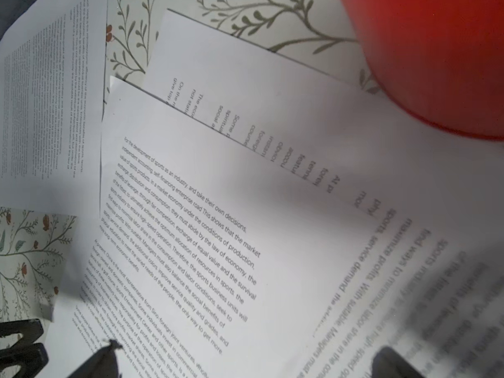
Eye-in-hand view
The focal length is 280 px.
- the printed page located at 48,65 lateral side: left
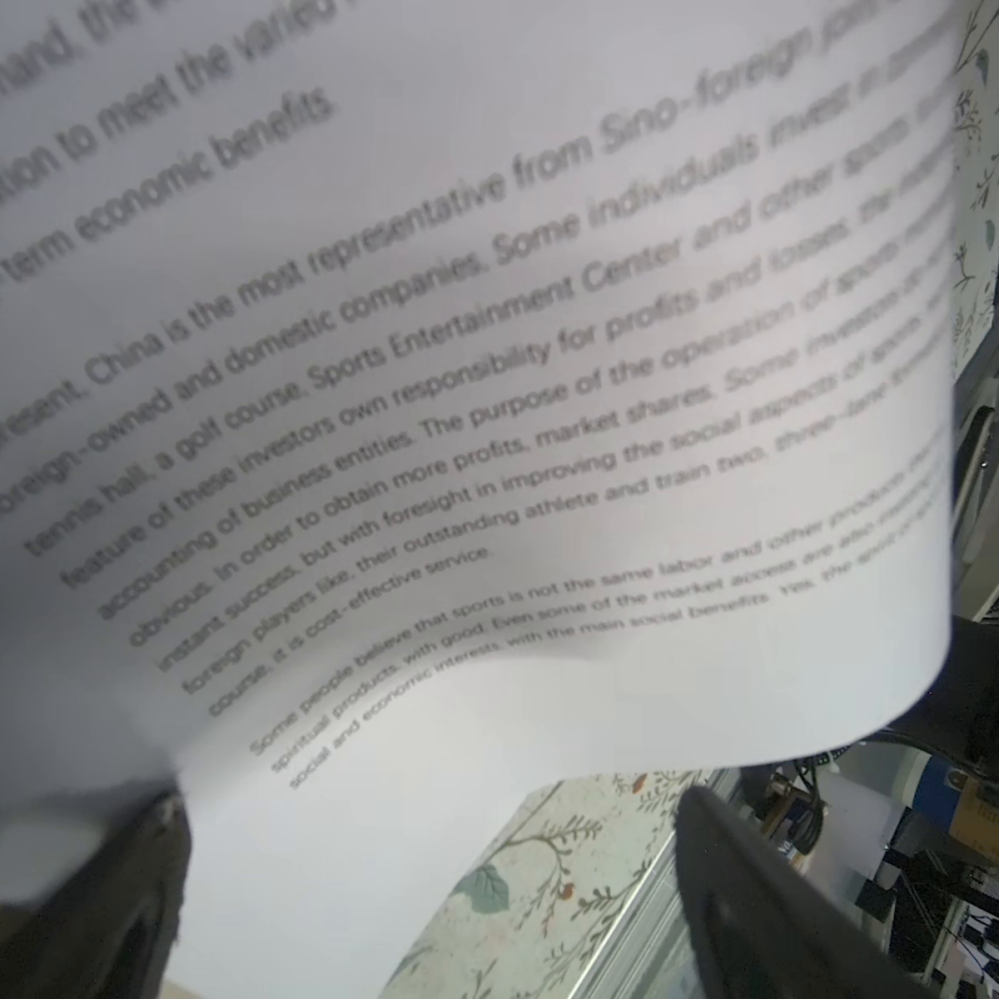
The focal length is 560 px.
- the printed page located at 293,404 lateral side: left
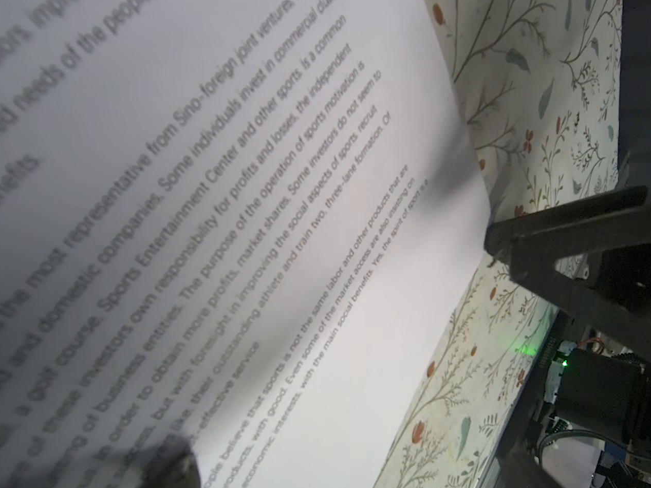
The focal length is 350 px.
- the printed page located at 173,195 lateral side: left
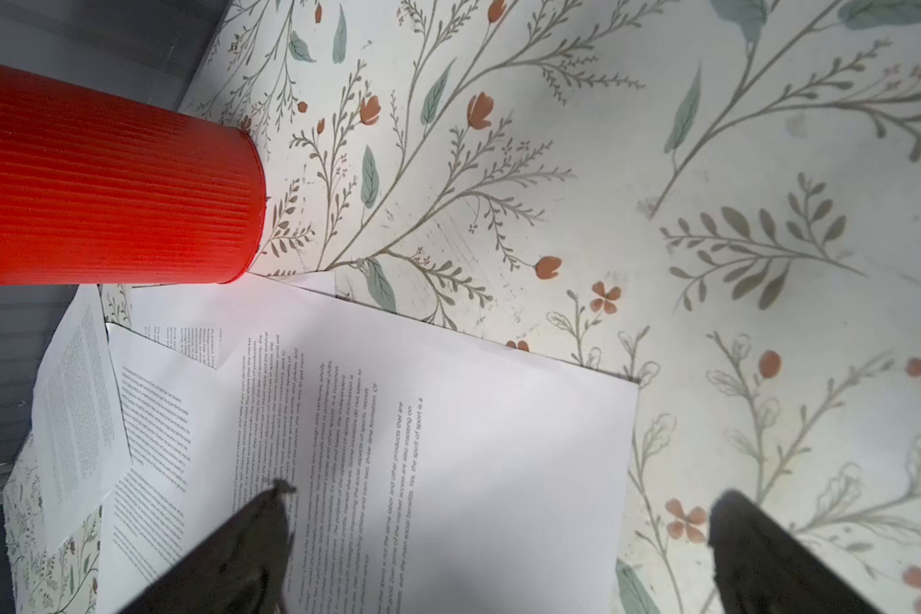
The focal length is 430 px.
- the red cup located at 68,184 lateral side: left
